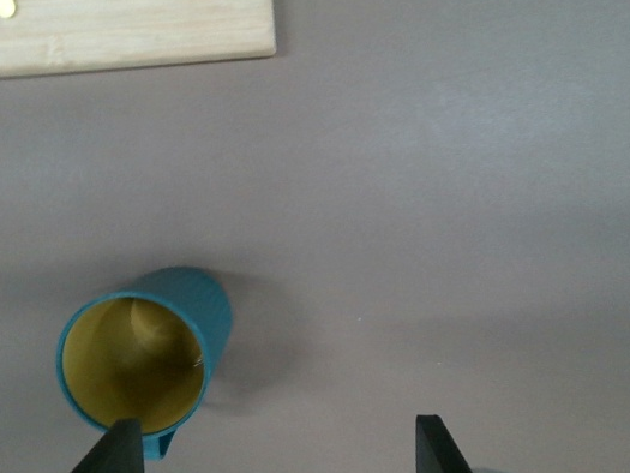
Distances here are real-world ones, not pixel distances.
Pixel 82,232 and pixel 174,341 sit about 10.0 cm from each other.
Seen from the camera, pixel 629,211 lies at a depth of 32.8 cm.
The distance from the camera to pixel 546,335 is 33.5 cm.
